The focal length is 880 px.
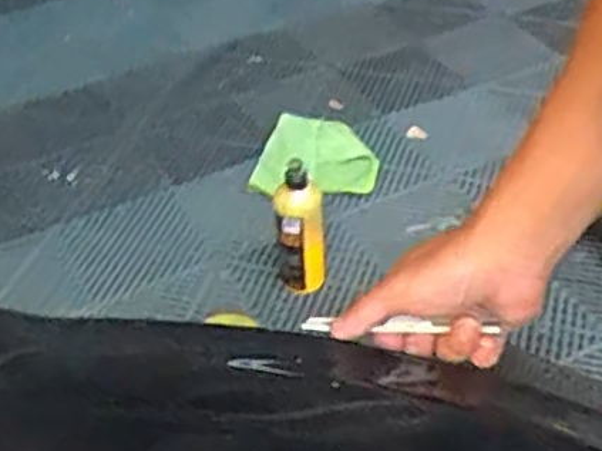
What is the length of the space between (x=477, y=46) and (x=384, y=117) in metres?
0.333

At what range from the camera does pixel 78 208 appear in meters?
1.367

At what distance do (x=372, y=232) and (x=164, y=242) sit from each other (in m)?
0.313

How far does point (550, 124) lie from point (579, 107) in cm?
1.9

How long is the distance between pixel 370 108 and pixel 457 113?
6.53 inches

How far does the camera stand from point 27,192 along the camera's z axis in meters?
1.433

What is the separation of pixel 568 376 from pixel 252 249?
1.538ft

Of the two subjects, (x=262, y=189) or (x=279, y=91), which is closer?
(x=262, y=189)

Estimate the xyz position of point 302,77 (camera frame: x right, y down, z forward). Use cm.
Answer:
(0.2, -26.8, 160.0)

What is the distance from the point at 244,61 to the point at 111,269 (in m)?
0.549

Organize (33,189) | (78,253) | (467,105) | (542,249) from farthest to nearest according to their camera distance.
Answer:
(467,105) → (33,189) → (78,253) → (542,249)

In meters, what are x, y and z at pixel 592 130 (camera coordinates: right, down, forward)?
(0.163, -0.053, 0.493)

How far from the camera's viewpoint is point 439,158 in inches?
56.34

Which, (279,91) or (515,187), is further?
(279,91)

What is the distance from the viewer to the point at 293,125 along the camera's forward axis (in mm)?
1469

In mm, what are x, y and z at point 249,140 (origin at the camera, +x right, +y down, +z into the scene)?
(-84, -140, 1452)

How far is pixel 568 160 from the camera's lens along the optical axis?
501 millimetres

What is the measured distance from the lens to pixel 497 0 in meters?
1.822

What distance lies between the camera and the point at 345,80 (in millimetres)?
1595

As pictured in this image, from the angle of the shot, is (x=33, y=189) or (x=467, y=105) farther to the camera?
(x=467, y=105)

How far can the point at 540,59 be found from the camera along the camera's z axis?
173.8 cm

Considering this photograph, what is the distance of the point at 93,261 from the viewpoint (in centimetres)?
127.5

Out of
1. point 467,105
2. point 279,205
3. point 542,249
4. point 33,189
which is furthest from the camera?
point 467,105
